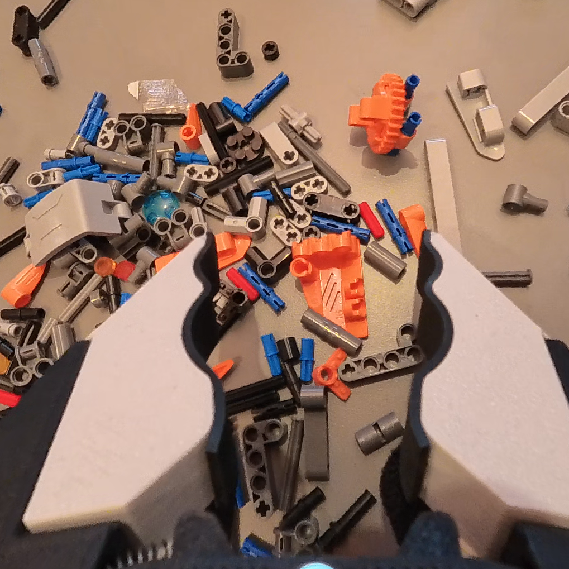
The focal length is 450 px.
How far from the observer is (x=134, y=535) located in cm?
6.5

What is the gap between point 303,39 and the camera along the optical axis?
0.206m

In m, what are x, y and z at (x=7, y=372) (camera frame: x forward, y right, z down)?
(0.189, -0.109, 0.035)

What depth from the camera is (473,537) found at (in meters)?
0.064

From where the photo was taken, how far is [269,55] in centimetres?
20.4

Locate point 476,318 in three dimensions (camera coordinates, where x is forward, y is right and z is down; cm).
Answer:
(9.3, 4.2, 0.7)

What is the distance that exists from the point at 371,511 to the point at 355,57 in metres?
0.186

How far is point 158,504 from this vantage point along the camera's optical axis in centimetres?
6.6

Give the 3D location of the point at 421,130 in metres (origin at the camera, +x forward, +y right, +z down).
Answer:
(0.184, 0.059, -0.065)

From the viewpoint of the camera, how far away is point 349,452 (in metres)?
0.159

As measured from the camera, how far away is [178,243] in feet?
0.609

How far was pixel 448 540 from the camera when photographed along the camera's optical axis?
5.6cm

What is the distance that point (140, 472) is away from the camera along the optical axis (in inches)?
2.67
